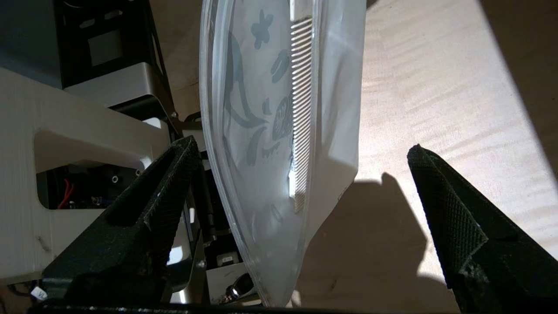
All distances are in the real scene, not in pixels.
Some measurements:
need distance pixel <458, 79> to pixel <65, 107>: ~32.3 cm
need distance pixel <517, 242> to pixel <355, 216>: ~15.5 cm
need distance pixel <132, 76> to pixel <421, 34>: ~37.0 cm
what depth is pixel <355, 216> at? ~22.2 cm
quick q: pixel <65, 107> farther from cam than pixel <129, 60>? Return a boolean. False
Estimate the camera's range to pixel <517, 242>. ~6.9 cm
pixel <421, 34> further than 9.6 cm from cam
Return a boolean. True
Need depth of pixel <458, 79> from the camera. ~21.8 cm
